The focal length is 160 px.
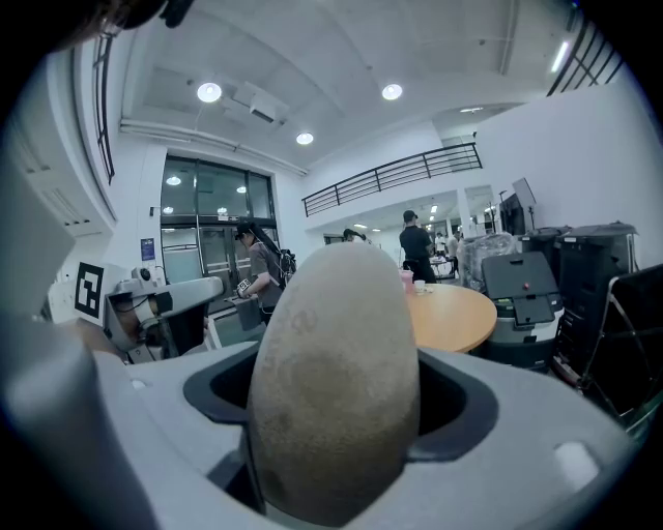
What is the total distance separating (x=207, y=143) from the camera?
2827 mm

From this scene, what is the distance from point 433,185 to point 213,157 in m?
6.102

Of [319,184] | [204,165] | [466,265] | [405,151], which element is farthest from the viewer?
[319,184]

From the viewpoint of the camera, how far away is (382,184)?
14.556 feet

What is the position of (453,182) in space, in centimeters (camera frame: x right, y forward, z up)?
(326.4, 334.1, 226.2)

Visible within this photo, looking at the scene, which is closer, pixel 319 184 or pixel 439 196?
pixel 439 196

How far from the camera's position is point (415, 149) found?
12.438ft

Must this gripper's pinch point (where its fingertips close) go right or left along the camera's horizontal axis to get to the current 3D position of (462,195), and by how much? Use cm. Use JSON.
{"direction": "right", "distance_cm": 345.8}

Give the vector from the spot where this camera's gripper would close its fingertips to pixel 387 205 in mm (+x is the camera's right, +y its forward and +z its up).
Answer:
(1656, 4278, 1866)

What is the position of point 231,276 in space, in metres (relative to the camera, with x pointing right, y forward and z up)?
(-2.717, 3.770, -0.298)

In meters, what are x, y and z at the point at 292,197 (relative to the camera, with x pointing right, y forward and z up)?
(-1.509, 5.497, 2.577)

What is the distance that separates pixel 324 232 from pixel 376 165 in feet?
11.441

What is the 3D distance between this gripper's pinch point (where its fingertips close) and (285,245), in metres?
5.299

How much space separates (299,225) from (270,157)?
100.94 inches

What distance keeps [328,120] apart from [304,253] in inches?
182.84

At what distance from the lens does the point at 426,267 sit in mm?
1925

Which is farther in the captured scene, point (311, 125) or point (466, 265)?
point (311, 125)

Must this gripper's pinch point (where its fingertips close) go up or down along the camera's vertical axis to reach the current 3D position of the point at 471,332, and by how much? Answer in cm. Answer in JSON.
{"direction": "down", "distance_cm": 20.3}

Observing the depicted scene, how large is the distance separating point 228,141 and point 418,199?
5.534 metres

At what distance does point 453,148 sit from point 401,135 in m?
1.678

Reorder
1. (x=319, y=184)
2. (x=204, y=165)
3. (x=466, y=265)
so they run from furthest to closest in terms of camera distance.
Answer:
(x=319, y=184)
(x=204, y=165)
(x=466, y=265)

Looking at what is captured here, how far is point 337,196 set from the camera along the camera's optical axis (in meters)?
5.170

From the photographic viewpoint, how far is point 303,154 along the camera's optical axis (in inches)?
204.01

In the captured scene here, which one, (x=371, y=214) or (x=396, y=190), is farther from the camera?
(x=371, y=214)

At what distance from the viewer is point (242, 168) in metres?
4.117

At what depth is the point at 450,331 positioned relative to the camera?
0.511m

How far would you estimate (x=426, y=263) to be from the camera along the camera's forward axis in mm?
1935
